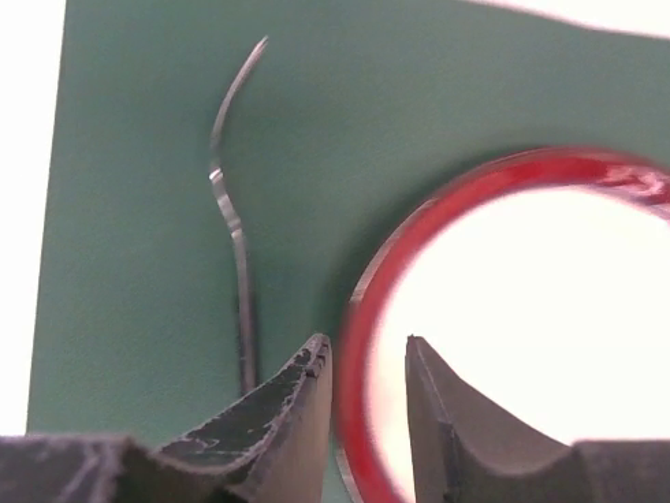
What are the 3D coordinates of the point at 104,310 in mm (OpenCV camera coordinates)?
(-97, 25, 231)

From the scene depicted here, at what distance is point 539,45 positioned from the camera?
0.778 feet

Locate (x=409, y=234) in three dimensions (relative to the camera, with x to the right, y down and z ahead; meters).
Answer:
(0.030, -0.007, 0.214)

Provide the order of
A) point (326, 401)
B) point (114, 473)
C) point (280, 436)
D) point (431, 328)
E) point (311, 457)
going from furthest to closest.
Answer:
point (431, 328) → point (326, 401) → point (311, 457) → point (280, 436) → point (114, 473)

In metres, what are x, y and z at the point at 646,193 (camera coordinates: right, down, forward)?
(0.135, -0.026, 0.223)

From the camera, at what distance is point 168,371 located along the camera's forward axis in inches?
9.12

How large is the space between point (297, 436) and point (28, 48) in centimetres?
22.0

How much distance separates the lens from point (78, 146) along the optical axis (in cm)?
23.1

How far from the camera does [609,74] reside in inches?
9.37

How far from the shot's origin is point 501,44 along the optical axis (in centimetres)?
23.7

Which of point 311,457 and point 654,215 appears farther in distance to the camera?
point 654,215

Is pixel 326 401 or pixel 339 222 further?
pixel 339 222

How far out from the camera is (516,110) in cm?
23.7

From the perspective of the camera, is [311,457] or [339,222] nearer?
[311,457]

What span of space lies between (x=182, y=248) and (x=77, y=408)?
82 millimetres

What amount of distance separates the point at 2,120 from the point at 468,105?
0.20m

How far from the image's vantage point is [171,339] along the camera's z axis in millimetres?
232

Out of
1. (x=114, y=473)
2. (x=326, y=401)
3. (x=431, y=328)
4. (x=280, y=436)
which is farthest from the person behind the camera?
(x=431, y=328)

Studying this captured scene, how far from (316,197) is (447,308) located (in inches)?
2.92

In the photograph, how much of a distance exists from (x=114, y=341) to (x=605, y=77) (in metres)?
0.25

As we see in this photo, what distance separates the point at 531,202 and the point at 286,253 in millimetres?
108

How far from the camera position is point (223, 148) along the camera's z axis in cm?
23.3

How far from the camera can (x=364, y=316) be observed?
0.706 ft
